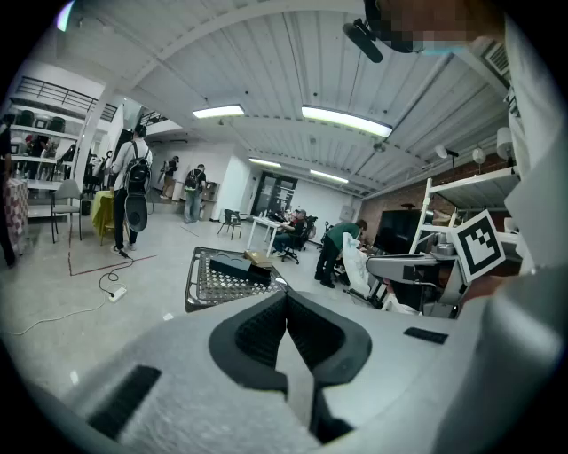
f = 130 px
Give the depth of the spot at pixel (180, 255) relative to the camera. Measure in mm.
1824 mm, roughly.
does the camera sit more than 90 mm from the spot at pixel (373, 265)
Yes.
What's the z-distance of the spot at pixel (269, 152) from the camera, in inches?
Depth: 177.2 in.
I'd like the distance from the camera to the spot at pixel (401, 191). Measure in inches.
The spot at pixel (401, 191) sits about 104.2 in away.
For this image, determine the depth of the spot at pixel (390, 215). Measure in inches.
It's roughly 82.6 in from the lens.
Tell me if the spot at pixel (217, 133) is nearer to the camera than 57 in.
No.
